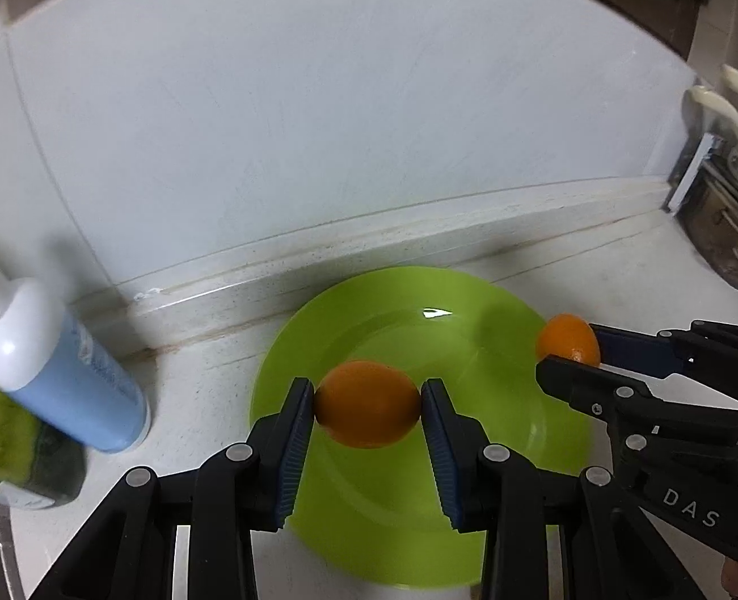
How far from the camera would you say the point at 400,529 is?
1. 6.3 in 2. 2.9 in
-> 1.
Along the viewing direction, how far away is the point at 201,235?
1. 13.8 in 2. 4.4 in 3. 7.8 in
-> 3.
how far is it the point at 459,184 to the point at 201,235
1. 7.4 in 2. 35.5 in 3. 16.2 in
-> 1.
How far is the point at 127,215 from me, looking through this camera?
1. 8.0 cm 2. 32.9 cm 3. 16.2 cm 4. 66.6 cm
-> 3.
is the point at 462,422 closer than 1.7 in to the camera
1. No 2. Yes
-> 1.
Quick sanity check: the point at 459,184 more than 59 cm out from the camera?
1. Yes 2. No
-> 2.
